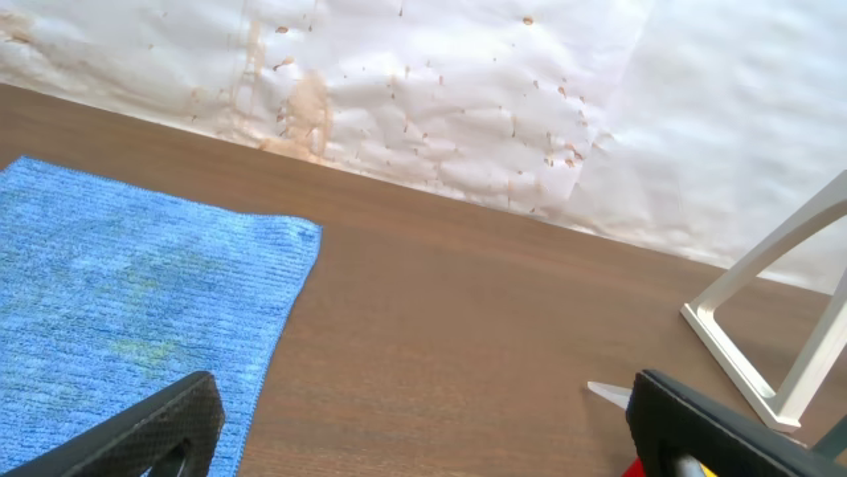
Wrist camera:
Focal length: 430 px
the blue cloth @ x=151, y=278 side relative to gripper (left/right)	Left
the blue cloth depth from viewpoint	33.6 centimeters
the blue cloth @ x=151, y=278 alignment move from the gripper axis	Left by 22.1 centimeters and down by 10.3 centimeters
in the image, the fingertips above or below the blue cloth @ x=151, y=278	Below
